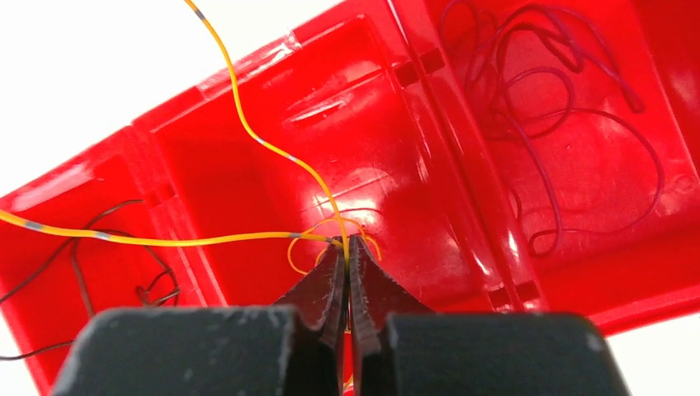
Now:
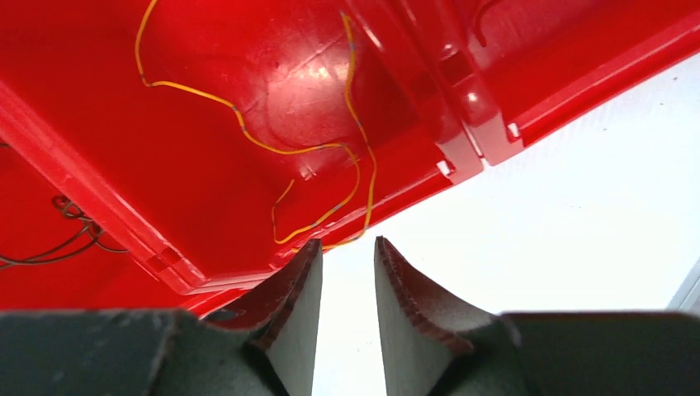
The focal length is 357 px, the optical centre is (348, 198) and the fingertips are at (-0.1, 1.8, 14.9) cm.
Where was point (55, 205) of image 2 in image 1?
[137, 293]
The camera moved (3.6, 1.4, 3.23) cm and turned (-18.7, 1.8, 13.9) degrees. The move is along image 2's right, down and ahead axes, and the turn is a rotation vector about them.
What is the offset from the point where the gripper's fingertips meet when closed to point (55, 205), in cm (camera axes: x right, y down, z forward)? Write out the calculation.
Same point in image 1: (137, 293)
Lens distortion: small
Corrected for the turn = (137, 293) rotated by (18.7, -1.8, -13.9) degrees = (148, 223)
Shift in x = 148 - 55 = 93 px
Pixels from centre = 148 - 348 = -200 px
Depth = (focal length * move right - pixels from centre * move ahead) / shift = (357 * 3.6 - (-200) * 3.23) / 93 = (1285.2 - (-646)) / 93 = 1931.2 / 93 = 20.8 cm
Right of the camera = (x - centre x) * depth / focal length = (55 - 348) * 20.8 / 357 = -17.1 cm
Down from the camera = (y - centre y) * depth / focal length = (205 - 198) * 20.8 / 357 = 0.4 cm
Offset = (right, down, depth) - fingertips = (-17.1, 0.4, 20.8) - (-0.1, 1.8, 14.9) = (-17.0, -1.4, 5.9) cm
Between the fingers? no
